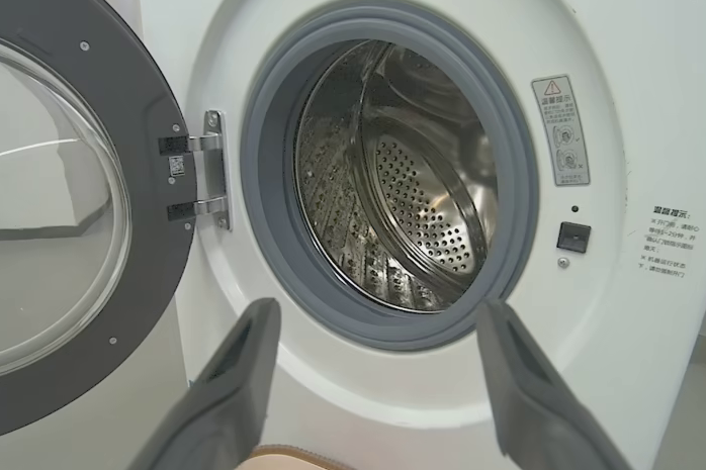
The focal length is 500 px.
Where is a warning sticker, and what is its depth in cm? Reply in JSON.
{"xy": [558, 108], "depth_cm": 36.1}
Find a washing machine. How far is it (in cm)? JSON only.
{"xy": [424, 123], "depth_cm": 79.2}
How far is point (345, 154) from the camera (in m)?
0.80
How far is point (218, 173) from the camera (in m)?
0.57
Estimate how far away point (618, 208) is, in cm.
35.1
